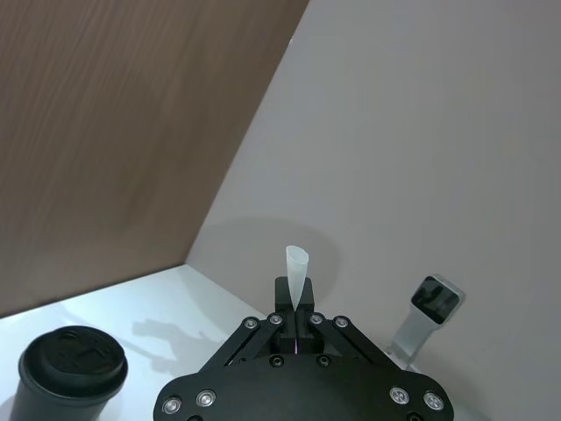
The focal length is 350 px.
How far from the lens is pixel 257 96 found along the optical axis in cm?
76.9

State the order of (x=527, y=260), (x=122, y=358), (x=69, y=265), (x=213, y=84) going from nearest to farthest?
(x=122, y=358) → (x=69, y=265) → (x=213, y=84) → (x=527, y=260)

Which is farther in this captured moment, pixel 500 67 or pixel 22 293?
pixel 500 67

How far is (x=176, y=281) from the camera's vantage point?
2.555ft

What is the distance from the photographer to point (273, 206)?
80.6 cm

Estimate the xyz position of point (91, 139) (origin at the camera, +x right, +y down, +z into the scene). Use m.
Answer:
(-0.239, -0.092, 0.435)

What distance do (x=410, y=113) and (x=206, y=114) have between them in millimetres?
405

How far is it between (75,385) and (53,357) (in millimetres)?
32

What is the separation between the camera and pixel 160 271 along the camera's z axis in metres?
0.790

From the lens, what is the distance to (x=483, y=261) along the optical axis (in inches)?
26.74

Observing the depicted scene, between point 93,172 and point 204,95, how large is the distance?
0.770ft

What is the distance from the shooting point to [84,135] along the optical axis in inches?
16.60

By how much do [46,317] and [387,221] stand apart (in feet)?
2.051

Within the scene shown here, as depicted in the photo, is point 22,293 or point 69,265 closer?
point 22,293

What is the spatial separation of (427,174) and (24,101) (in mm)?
660

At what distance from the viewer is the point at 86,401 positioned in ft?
0.953

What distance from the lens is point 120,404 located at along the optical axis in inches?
16.19

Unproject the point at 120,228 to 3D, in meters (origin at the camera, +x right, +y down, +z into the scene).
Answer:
(-0.268, 0.027, 0.579)

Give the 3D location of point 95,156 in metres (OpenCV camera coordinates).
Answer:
(-0.243, -0.074, 0.454)

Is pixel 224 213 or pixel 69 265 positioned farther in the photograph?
pixel 224 213

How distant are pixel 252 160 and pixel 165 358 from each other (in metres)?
0.458

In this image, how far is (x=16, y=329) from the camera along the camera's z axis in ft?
1.455

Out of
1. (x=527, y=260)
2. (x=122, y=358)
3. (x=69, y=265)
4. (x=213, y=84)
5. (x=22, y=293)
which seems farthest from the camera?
(x=527, y=260)
